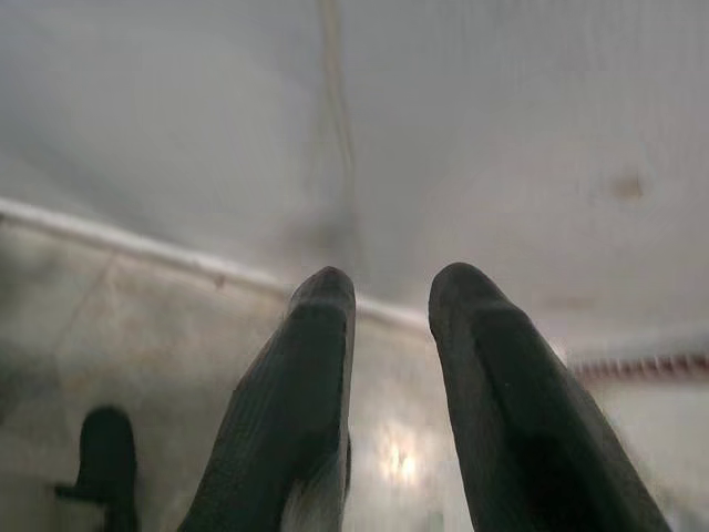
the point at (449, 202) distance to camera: 228 mm.
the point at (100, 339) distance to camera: 665 mm.
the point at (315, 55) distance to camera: 152 mm.
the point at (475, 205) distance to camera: 223 mm.
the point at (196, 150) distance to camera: 252 mm.
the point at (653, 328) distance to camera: 330 mm.
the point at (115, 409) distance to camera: 647 mm.
